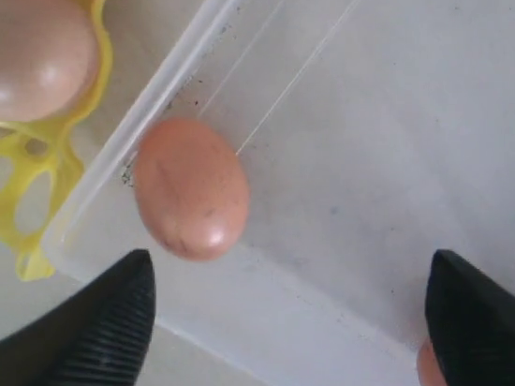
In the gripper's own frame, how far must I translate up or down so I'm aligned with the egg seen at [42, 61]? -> Up by 0.051 meters.
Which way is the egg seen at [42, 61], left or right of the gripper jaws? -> Left.
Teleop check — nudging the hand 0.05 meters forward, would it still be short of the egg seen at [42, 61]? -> No.
